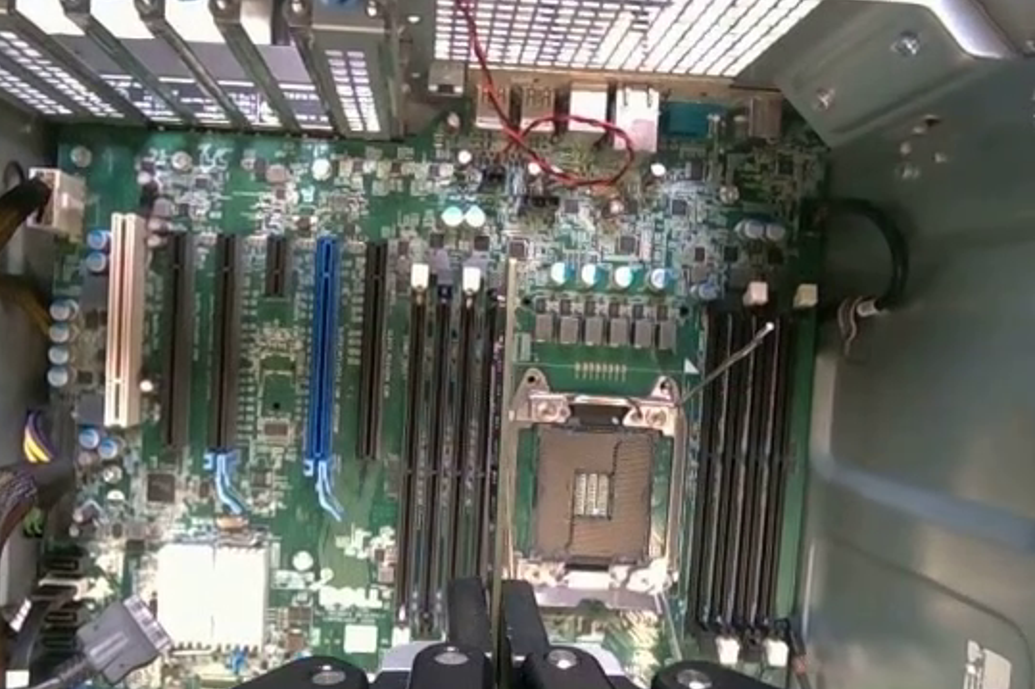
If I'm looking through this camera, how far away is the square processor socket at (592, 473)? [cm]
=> around 31.7 centimetres
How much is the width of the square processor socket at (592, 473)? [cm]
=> around 4.8 centimetres
